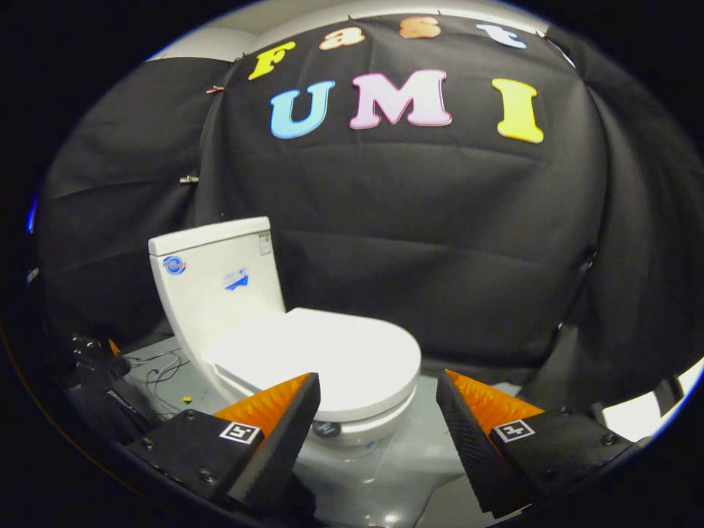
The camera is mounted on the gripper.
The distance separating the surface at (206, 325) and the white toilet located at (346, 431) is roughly 391 mm.
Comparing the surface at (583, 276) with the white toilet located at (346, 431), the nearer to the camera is the white toilet located at (346, 431).
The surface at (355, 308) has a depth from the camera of 897 mm.
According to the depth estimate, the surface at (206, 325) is 461 mm from the camera.
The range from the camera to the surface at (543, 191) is 524 mm.
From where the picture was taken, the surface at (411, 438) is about 470 mm away.
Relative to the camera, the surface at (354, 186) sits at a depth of 783 mm.
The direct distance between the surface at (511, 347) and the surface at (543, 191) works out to 630 mm.
